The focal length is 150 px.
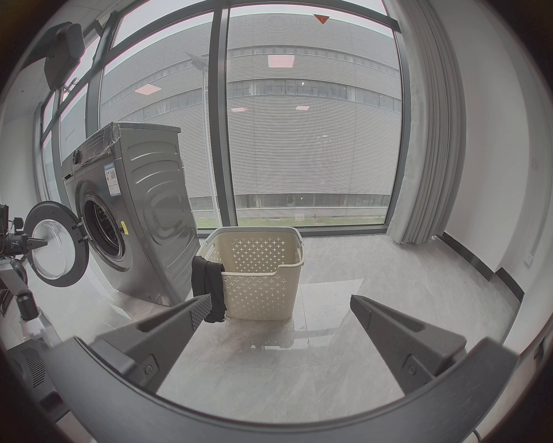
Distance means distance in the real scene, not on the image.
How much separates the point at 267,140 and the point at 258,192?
1.311ft

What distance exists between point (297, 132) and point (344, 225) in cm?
89.9

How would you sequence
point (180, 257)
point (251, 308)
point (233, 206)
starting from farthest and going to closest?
point (233, 206) > point (180, 257) > point (251, 308)

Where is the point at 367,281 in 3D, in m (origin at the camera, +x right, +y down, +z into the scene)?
(0.534, 0.358, 0.764)

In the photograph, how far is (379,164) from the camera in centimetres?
107.4

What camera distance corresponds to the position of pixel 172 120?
85.3 cm

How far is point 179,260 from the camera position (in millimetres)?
650

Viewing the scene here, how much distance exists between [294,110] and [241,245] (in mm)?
974

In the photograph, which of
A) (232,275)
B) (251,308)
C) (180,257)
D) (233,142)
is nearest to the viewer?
(232,275)

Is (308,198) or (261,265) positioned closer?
(261,265)

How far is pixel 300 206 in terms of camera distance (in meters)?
1.24

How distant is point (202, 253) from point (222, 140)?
75.7cm

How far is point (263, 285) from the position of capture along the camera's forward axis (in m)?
0.48

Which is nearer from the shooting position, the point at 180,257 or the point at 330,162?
the point at 180,257

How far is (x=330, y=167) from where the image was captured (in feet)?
3.59

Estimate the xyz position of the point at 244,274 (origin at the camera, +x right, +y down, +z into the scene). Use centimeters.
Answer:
(-10.2, 16.8, 45.2)

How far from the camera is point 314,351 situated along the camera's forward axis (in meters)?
0.46

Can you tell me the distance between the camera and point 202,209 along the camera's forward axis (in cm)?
119.7

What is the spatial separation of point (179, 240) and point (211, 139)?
65.1 centimetres

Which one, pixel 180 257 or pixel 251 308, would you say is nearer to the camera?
pixel 251 308

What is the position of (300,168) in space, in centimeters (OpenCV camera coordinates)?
(18.2, -40.2, 109.7)

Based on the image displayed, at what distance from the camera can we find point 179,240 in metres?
0.66

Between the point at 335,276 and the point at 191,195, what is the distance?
1.24 metres
